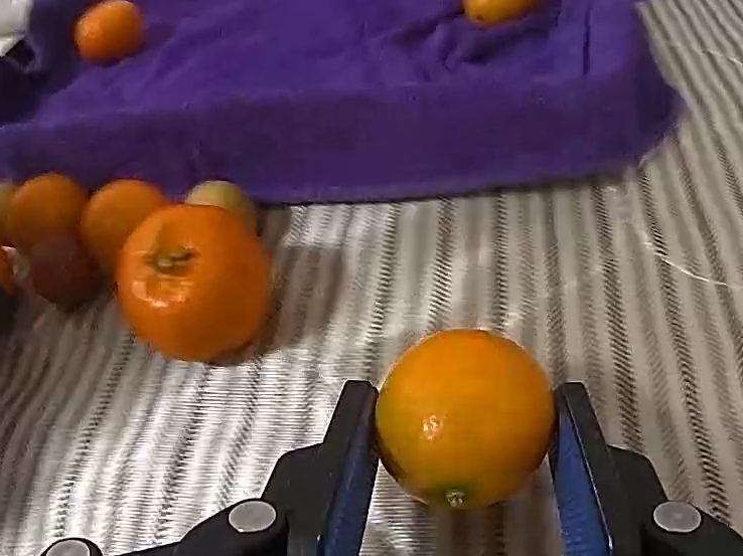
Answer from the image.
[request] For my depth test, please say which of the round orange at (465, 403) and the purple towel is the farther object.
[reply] The purple towel
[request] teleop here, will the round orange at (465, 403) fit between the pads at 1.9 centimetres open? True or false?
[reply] False
